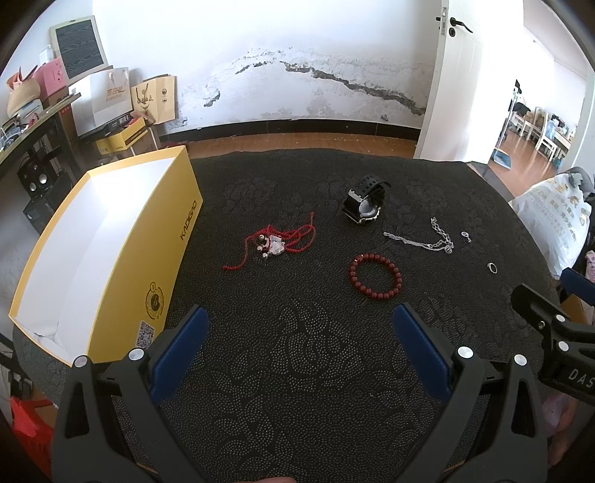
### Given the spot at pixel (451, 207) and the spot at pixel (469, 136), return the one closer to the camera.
Looks like the spot at pixel (451, 207).

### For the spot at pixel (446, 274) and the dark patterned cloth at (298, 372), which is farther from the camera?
That would be the spot at pixel (446, 274).

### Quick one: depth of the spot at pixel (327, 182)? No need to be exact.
It's 15 inches away.

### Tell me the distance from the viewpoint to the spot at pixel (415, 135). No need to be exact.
I'd say 58 inches.

